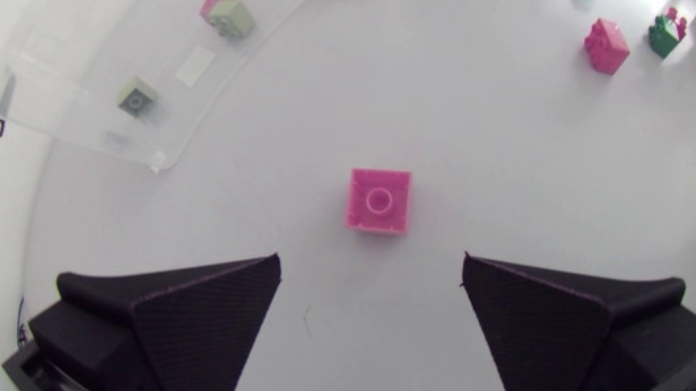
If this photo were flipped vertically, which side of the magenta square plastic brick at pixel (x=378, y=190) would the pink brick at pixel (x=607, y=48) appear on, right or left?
right
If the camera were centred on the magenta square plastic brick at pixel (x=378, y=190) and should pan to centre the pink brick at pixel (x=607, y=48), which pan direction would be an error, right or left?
left
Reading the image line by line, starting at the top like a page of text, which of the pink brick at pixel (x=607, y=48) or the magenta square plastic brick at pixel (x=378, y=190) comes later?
the magenta square plastic brick
